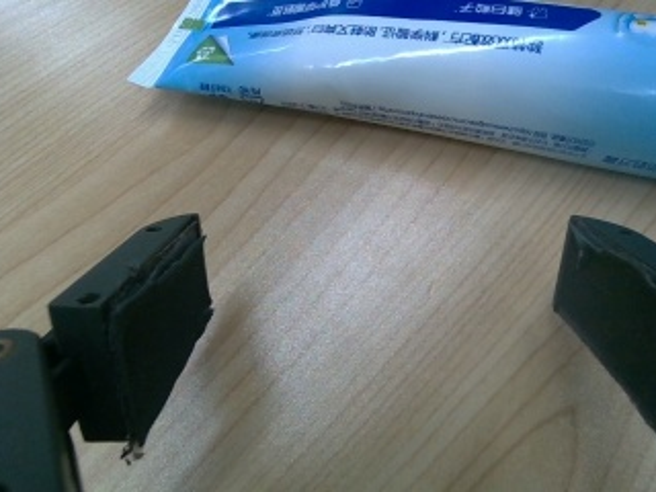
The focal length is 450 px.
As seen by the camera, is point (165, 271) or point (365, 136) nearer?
point (165, 271)

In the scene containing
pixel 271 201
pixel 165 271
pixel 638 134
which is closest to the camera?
pixel 165 271

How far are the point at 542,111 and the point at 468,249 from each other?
3.9 cm

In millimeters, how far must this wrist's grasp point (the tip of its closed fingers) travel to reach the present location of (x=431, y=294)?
15

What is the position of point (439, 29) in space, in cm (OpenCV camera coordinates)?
(2.8, -5.4, 10.9)

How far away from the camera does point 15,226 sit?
0.130 meters

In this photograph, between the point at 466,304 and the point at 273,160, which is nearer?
the point at 466,304

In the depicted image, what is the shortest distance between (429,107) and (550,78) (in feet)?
0.096

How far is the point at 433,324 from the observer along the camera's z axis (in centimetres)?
11.0

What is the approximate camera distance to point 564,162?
0.411 feet

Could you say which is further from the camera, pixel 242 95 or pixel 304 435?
pixel 242 95

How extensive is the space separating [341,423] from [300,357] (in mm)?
18

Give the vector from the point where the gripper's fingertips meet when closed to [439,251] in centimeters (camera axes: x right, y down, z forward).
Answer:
(1.3, -0.1, 0.7)

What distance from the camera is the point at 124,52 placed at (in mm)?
155

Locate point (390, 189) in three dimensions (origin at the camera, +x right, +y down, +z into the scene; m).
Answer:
(0.018, -0.016, 0.126)

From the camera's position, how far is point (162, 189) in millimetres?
132

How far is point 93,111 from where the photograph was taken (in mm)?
146

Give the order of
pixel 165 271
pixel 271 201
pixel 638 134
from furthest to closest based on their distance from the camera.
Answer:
pixel 271 201, pixel 638 134, pixel 165 271

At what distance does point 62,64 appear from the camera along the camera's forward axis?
0.155 metres

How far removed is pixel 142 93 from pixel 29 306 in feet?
0.239

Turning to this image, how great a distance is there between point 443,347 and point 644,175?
0.072m

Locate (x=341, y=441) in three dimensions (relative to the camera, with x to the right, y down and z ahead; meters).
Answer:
(0.003, 0.045, 0.101)

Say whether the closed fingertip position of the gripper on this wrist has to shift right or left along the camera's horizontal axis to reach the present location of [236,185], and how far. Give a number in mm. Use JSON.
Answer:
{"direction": "left", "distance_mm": 43}

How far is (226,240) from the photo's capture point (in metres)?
0.124

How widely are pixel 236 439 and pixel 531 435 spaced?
0.221 feet

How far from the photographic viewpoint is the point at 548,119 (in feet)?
0.348

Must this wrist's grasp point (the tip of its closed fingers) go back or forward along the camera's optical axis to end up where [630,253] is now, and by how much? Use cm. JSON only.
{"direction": "back", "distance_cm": 3.8}
